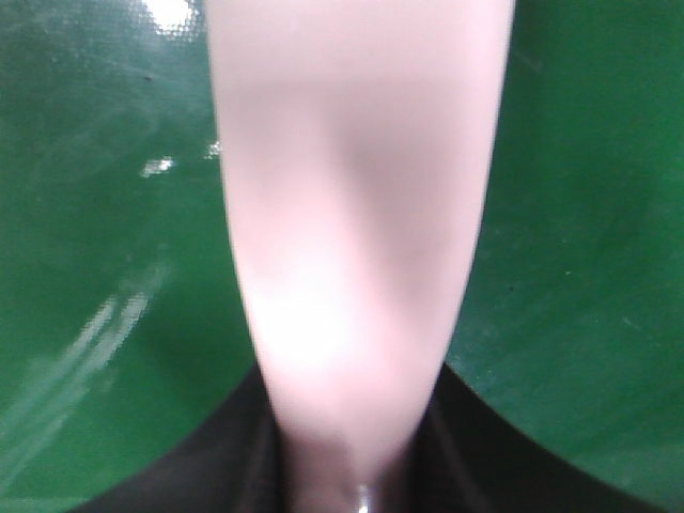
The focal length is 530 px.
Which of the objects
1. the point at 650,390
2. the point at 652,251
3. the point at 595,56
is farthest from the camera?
the point at 650,390

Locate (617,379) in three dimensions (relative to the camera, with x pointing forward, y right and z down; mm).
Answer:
(170, 88, 46)

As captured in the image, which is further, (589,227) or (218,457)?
(589,227)

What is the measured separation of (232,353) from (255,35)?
0.363 ft

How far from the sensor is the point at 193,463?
0.069 meters

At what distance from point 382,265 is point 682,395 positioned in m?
0.147

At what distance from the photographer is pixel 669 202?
0.145 metres

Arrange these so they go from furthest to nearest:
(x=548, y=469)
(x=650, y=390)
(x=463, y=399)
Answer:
(x=650, y=390) → (x=463, y=399) → (x=548, y=469)

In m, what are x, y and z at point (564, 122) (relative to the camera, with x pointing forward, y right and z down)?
(0.135, 0.056, -0.029)

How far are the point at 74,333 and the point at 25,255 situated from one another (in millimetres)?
27

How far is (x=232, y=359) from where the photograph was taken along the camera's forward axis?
0.162 m

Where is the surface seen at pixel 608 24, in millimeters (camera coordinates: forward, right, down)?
(126, 63, -51)

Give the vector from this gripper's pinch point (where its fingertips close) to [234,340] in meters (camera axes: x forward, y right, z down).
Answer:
(0.039, -0.033, 0.001)

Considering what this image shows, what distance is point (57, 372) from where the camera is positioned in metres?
0.162

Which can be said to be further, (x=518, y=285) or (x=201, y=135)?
(x=518, y=285)

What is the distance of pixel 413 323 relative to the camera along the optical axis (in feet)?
0.289

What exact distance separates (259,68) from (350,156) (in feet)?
0.059

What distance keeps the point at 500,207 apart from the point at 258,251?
8.2cm

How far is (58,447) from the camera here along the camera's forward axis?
0.174m

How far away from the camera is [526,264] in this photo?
0.151m

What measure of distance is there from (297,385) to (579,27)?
10.5cm

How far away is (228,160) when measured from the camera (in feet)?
0.284

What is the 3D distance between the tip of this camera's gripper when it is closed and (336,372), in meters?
0.035

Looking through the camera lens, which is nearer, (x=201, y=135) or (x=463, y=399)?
(x=463, y=399)

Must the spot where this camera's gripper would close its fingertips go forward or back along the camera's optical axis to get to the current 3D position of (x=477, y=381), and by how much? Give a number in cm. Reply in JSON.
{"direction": "forward", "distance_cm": 4.6}

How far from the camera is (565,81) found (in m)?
0.131

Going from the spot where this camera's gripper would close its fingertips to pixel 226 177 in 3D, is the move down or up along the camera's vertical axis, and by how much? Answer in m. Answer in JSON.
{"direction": "up", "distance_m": 0.040}
